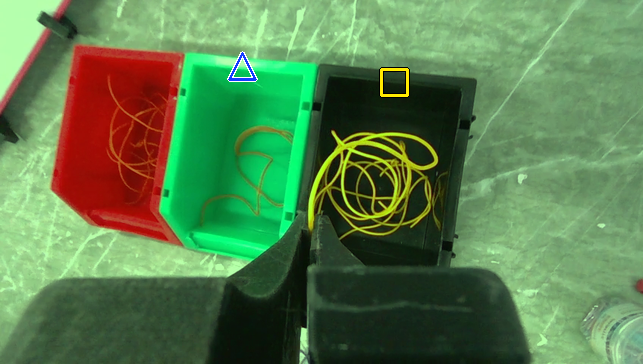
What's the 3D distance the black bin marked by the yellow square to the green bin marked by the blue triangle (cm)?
12.6
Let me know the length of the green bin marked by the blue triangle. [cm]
18.3
